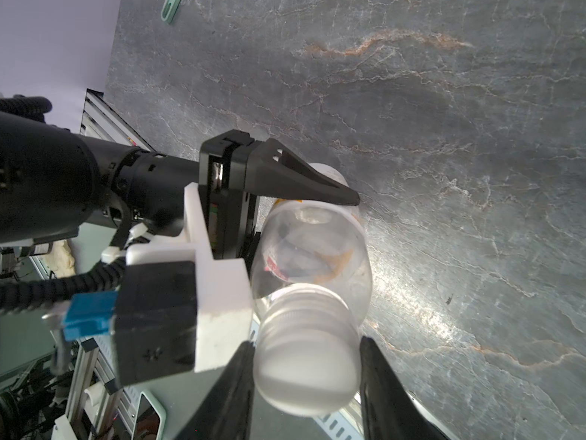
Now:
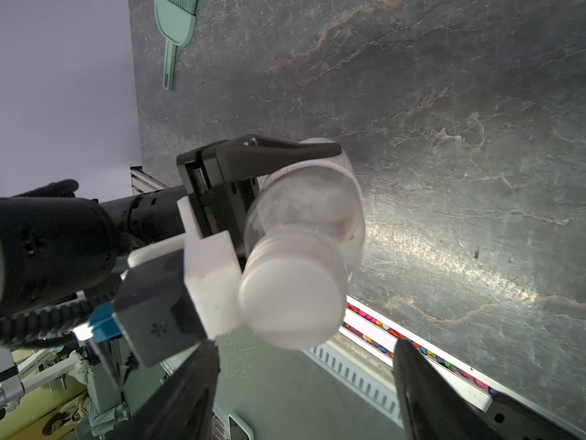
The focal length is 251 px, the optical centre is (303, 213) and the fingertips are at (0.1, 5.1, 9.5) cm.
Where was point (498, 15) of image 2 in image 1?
[533, 98]
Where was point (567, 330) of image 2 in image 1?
[504, 384]
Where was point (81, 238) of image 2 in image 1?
[61, 182]
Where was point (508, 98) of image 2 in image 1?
[519, 174]
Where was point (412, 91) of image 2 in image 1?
[437, 134]
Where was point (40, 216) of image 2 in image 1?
[18, 143]
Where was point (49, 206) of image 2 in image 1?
[31, 133]
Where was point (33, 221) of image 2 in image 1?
[10, 147]
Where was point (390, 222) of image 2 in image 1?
[378, 248]
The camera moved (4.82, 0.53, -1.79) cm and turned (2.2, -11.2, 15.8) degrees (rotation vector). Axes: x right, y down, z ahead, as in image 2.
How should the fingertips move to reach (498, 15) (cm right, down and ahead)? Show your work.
In image 1: (533, 98)
Lens distortion: small
Corrected for the turn = (533, 98) rotated by (-2.2, 11.2, -15.8) degrees = (584, 9)
Parallax in x = 584 - 498 = 86 px
Pixels from centre = 584 - 303 = 281 px
Depth = (focal length · move right - pixels from centre · move ahead) / parallax = (251 · 4.82 - 281 · (-1.79)) / 86 = (1209.82 - (-502.99)) / 86 = 1712.81 / 86 = 19.9 cm
Right of the camera ≈ 15.5 cm
Down from the camera ≈ -14.6 cm
From the fingertips = (right, down, depth) - fingertips = (15.5, -14.6, 19.9) - (0.1, 5.1, 9.5) = (15.4, -19.7, 10.4) cm
Between the fingers? no
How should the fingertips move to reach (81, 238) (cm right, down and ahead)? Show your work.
In image 1: (61, 182)
Lens distortion: small
Corrected for the turn = (61, 182) rotated by (-2.2, 11.2, -15.8) degrees = (143, 247)
Parallax in x = 143 - 81 = 62 px
Pixels from centre = 143 - 303 = -160 px
Depth = (focal length · move right - pixels from centre · move ahead) / parallax = (251 · 4.82 - (-160) · (-1.79)) / 62 = (1209.82 - 286.4) / 62 = 923.42 / 62 = 14.9 cm
Right of the camera = (x - centre x) · depth / focal length = (81 - 303) · 14.9 / 251 = -13.2 cm
Down from the camera = (y - centre y) · depth / focal length = (238 - 213) · 14.9 / 251 = 1.5 cm
From the fingertips = (right, down, depth) - fingertips = (-13.2, 1.5, 14.9) - (0.1, 5.1, 9.5) = (-13.3, -3.6, 5.4) cm
Between the fingers? no
